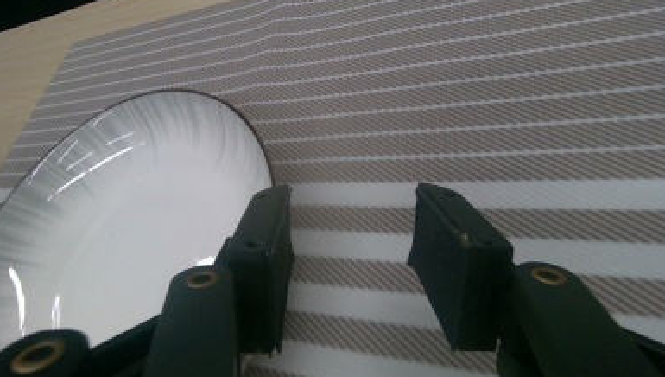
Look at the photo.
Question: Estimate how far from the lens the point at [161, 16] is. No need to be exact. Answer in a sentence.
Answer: That's 31 centimetres.

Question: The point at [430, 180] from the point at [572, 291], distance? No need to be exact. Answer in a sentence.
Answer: My estimate is 10 centimetres.

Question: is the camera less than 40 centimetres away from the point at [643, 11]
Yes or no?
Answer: yes

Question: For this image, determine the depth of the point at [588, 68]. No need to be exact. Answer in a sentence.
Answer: I'd say 16 centimetres.

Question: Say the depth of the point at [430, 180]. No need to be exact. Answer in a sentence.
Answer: The camera is 16 centimetres from the point at [430, 180].

